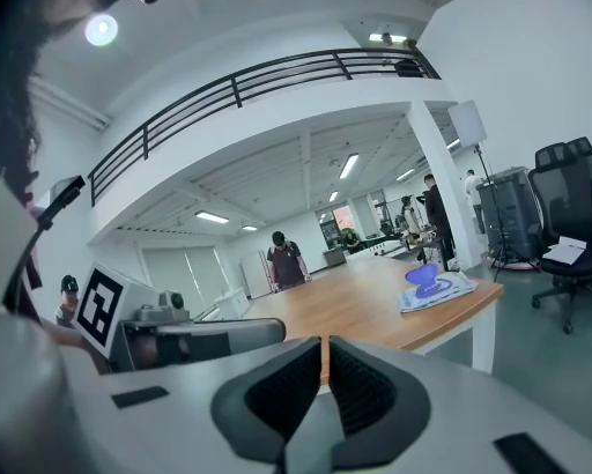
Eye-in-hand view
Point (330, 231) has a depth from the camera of five hundred forty-seven centimetres.
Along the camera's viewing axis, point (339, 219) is five hundred thirty-one centimetres out.
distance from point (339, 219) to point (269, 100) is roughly three hundred ninety-nine centimetres
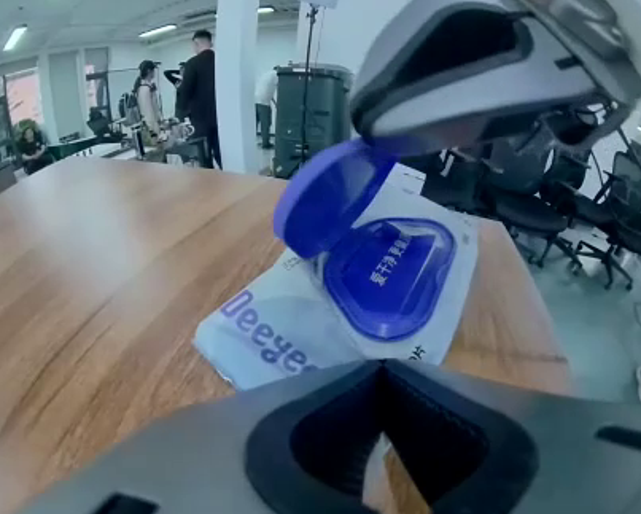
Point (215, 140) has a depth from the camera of two hundred twenty-five centimetres.
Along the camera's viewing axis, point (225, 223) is twenty-three centimetres out.
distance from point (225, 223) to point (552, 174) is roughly two hundred eight centimetres
